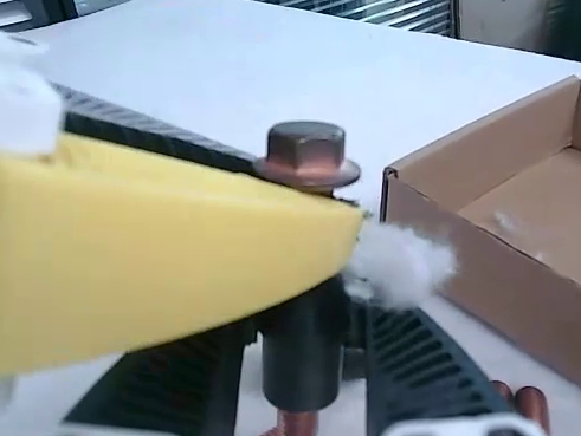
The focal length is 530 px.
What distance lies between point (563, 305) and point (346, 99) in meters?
0.258

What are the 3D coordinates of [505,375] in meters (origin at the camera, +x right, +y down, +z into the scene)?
(0.072, 0.053, 0.176)

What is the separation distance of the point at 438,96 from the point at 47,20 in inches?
18.61

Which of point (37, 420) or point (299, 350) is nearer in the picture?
point (299, 350)

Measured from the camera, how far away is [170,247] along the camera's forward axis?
0.065 m

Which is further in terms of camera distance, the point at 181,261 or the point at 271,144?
the point at 271,144

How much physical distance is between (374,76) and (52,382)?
1.053 feet

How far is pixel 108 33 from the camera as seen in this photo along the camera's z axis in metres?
0.590

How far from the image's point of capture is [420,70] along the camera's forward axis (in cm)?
42.4

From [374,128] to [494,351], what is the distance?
0.191 meters

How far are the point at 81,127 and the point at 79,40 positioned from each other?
539 mm

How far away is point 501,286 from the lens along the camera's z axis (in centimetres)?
17.7

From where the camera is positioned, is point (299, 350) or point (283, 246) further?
point (299, 350)

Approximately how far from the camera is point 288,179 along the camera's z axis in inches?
3.94

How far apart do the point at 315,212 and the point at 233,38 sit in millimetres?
492

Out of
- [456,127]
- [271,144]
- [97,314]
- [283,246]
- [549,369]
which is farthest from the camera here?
[456,127]

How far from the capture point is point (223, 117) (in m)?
0.379

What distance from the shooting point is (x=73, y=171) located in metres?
0.056

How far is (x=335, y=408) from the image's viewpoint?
0.174 m

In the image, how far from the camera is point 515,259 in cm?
16.6

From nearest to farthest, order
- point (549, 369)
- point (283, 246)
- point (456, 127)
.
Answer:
point (283, 246)
point (549, 369)
point (456, 127)

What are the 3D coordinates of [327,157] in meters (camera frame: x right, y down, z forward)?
(0.007, -0.012, 0.101)

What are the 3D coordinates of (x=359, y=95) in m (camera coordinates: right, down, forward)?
(0.051, -0.092, 0.393)
